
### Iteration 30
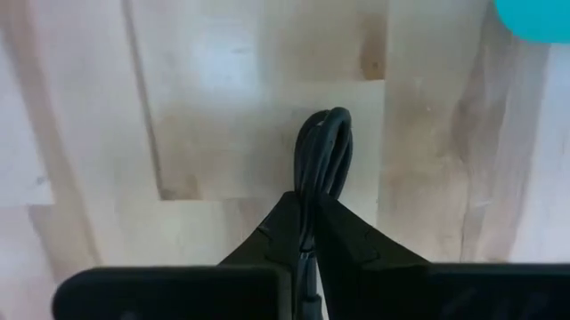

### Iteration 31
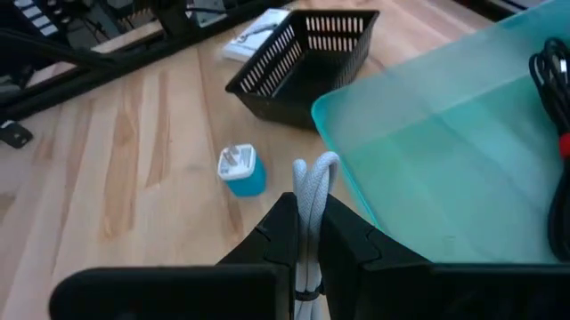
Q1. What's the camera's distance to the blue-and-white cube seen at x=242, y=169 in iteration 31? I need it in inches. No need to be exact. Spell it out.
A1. ten inches

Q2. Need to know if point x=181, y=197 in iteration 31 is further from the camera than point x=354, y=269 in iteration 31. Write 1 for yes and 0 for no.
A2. 1


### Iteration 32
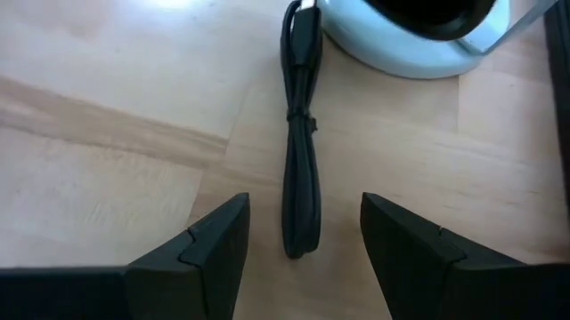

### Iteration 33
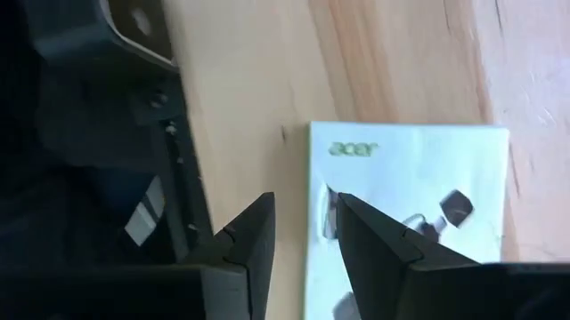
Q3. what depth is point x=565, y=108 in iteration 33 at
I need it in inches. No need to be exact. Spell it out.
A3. five inches

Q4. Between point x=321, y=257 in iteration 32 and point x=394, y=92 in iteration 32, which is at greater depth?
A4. point x=394, y=92 in iteration 32

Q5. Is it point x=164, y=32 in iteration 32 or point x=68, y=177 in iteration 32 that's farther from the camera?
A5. point x=164, y=32 in iteration 32

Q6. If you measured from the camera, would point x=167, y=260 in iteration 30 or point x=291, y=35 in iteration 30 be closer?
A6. point x=291, y=35 in iteration 30

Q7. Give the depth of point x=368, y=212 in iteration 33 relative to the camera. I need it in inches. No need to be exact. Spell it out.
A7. three inches

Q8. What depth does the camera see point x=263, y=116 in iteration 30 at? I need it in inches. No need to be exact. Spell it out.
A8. four inches

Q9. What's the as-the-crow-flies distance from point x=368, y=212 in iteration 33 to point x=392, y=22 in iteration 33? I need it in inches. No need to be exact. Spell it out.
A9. four inches

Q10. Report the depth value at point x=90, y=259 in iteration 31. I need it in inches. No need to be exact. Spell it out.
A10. eleven inches

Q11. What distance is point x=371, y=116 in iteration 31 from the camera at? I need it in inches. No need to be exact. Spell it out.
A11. ten inches

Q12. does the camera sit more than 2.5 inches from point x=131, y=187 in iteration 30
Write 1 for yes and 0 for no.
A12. 1

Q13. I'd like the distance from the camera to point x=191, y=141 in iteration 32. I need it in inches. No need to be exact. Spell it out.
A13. five inches

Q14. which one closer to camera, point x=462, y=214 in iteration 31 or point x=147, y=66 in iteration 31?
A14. point x=462, y=214 in iteration 31

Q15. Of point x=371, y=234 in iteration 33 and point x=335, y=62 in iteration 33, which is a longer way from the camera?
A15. point x=335, y=62 in iteration 33

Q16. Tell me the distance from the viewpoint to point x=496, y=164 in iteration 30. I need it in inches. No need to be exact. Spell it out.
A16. four inches

